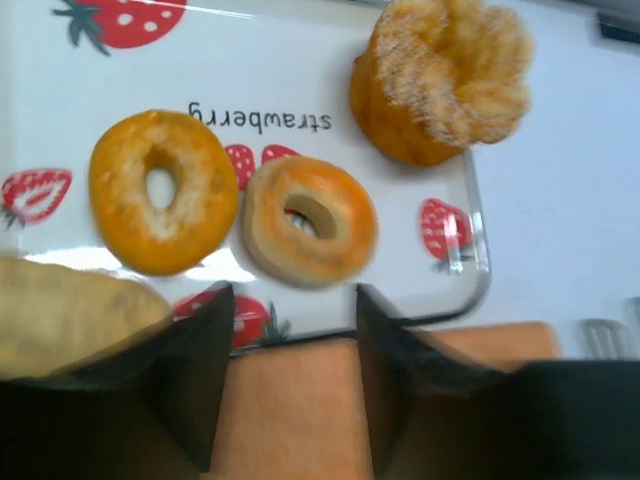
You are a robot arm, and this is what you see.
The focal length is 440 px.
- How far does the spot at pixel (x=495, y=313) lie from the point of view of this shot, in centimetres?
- Roughly 38.0 cm
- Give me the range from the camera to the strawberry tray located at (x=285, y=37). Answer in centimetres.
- Roughly 33.8 cm
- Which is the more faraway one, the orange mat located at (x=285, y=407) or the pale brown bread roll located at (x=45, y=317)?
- The orange mat
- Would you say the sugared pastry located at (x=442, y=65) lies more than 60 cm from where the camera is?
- No
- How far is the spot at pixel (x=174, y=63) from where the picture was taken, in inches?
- Roughly 11.8 in
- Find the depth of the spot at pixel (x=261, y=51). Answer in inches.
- Roughly 12.9 in
